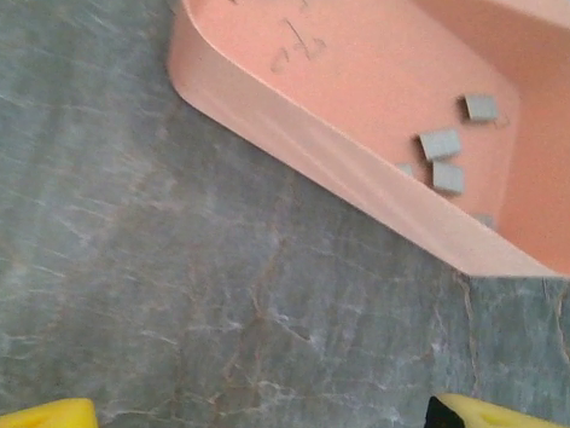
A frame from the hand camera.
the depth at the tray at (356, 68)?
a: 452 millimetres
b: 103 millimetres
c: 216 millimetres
c
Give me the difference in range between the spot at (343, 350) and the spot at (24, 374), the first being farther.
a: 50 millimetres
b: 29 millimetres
a
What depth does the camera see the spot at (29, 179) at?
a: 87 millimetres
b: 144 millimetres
b
